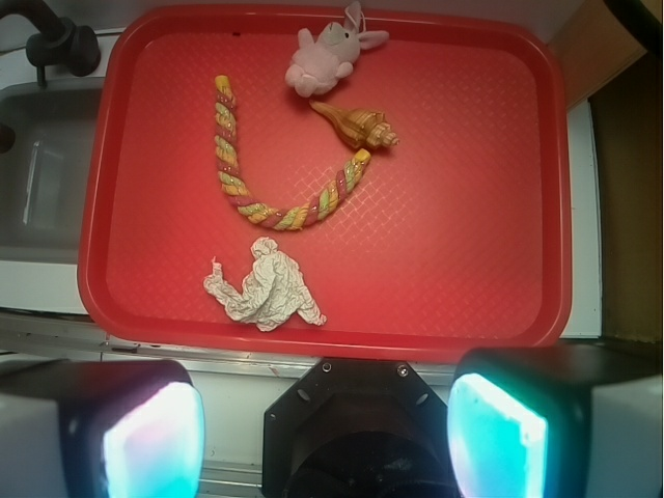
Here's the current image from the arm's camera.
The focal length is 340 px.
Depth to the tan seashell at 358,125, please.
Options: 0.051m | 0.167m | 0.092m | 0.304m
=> 0.304m
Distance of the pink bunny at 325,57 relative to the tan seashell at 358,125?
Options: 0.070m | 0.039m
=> 0.070m
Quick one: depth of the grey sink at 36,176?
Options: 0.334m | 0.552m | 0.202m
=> 0.334m
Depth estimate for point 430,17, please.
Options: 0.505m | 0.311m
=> 0.311m
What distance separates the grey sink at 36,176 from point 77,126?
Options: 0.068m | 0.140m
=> 0.068m
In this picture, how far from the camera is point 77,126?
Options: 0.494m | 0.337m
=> 0.337m
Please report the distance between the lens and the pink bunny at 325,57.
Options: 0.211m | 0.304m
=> 0.304m
